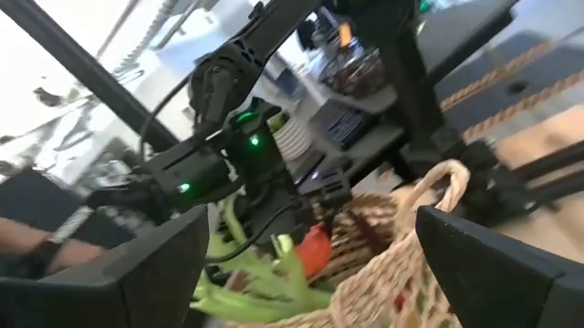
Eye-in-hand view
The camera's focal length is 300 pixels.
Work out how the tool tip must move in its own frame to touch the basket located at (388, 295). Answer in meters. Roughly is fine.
0.08 meters right; 0.16 meters down; 0.12 meters forward
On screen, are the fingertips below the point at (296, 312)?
no
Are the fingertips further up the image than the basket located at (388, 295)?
yes
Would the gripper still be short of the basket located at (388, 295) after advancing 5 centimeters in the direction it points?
yes
